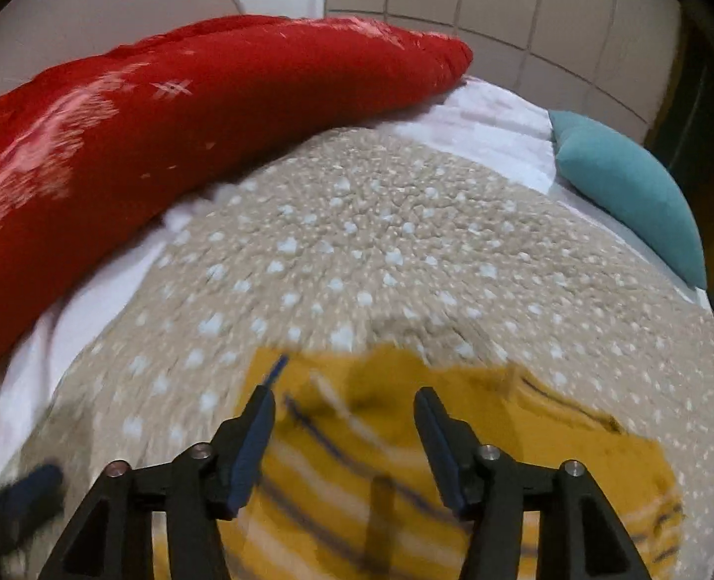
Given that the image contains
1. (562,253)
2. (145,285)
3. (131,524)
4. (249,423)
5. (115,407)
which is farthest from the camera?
(562,253)

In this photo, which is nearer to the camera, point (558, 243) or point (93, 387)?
point (93, 387)

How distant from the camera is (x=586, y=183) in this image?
0.384 meters

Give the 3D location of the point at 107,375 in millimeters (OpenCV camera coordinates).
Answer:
(-185, 60, 163)

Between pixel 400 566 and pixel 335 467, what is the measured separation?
66 millimetres

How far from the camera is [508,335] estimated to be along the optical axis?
0.736 feet

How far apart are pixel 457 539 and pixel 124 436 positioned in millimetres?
214

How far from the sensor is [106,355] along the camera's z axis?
17.2cm

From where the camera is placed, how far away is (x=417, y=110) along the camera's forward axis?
53.0cm

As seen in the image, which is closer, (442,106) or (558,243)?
(558,243)

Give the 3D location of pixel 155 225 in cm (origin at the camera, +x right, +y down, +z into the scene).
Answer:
(-20.3, -7.0, 25.6)

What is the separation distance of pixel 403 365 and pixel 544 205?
29.1 cm

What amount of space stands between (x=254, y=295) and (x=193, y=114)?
20.2 cm

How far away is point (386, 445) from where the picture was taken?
0.472 ft

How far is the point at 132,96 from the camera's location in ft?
0.606

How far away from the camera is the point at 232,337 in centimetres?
19.8

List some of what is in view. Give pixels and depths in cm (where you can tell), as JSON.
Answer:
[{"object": "large red pillow", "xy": [151, 120], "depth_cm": 20.5}, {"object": "teal cushion", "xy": [632, 189]}]

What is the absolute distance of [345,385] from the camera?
0.169m
